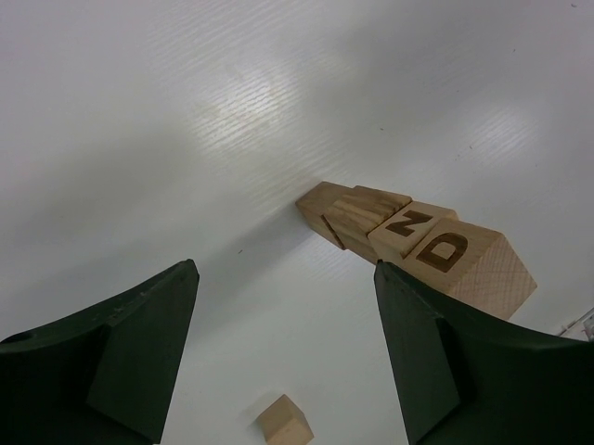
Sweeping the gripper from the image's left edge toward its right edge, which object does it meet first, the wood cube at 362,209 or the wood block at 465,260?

the wood cube

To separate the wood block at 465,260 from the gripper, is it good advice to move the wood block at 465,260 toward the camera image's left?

no

